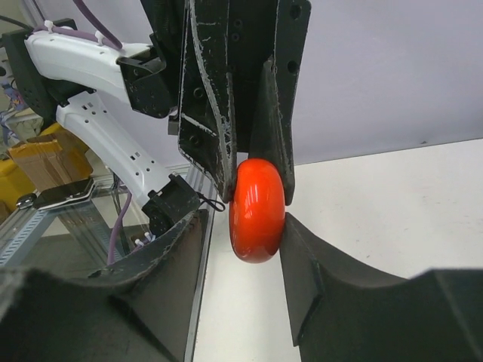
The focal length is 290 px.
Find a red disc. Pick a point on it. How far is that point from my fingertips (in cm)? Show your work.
Where the fingertips would meet: pixel (239, 217), depth ≈ 14.9 cm
Red disc: pixel (257, 207), depth ≈ 11.9 cm
Forward = object depth - fingertip depth = 11.9 - 14.9 = -3.0 cm
Right of the fingertips ≈ 0.8 cm
Down from the fingertips ≈ -0.8 cm
Straight-line distance = √(forward² + right² + down²) = √((-3.0)² + 0.8² + (-0.8)²) = 3.2 cm
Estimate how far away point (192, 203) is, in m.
0.496
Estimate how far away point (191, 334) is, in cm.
42.5
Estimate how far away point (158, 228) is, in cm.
48.1
